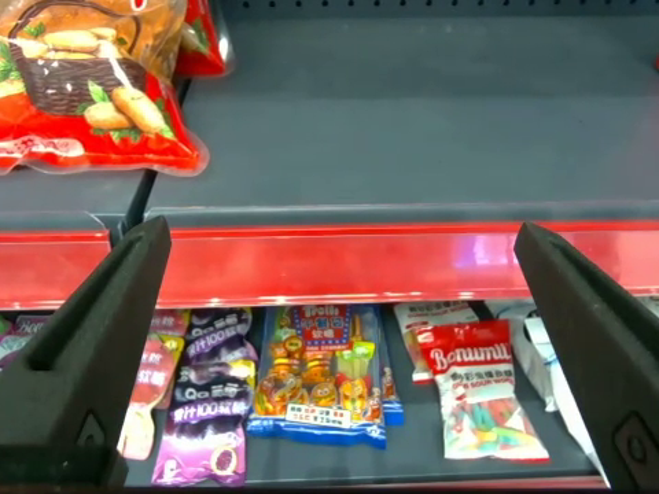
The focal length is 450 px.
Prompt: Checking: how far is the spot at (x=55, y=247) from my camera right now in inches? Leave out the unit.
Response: 8.4

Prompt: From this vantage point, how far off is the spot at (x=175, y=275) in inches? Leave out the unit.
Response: 9.0

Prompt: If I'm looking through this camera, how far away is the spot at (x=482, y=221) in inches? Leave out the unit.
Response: 9.1

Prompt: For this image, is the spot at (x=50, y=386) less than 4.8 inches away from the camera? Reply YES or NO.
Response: YES.

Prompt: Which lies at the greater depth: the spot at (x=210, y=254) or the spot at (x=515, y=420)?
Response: spot at (x=515, y=420)

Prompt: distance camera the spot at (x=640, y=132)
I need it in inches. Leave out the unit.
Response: 11.4

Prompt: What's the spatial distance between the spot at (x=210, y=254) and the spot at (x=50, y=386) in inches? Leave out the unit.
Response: 6.1

